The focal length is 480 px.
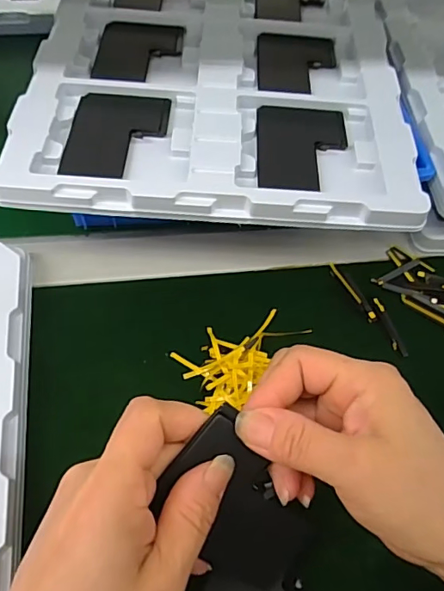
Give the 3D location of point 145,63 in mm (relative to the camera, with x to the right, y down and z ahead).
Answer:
(-61, -187, 384)

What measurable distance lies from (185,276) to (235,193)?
90 mm

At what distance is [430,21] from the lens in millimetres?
463

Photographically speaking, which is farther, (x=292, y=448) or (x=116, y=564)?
(x=292, y=448)

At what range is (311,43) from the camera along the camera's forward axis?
415 mm

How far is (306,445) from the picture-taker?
0.198 m

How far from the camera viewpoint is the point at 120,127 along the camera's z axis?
1.117 feet

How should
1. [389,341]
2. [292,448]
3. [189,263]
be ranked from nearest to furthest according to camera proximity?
[292,448] → [389,341] → [189,263]

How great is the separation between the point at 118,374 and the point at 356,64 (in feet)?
1.017

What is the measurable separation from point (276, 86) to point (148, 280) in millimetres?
184

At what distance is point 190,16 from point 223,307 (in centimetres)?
26.4

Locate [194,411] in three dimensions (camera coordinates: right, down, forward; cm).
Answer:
(-1.2, 5.1, 21.4)

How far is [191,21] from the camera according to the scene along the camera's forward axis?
0.415m

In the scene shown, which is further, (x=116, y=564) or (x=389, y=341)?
(x=389, y=341)

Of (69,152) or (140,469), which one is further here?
(69,152)

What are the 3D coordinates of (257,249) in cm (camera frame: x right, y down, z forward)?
(2.9, -3.7, 38.3)

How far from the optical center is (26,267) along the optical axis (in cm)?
34.2

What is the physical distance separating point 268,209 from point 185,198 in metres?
0.053

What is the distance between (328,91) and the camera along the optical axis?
376 mm

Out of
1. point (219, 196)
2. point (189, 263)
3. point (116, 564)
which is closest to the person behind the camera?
point (116, 564)

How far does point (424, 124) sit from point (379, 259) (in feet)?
0.373

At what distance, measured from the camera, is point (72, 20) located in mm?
393

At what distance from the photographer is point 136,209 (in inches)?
12.14
